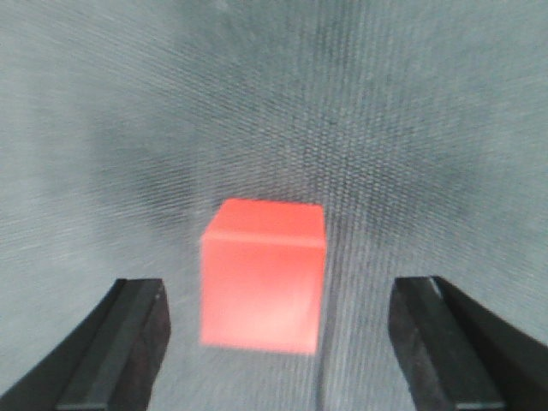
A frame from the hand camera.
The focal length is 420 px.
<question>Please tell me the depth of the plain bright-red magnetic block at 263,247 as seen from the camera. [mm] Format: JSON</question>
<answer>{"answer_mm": 113}</answer>
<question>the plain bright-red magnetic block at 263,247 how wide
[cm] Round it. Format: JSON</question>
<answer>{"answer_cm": 3}</answer>
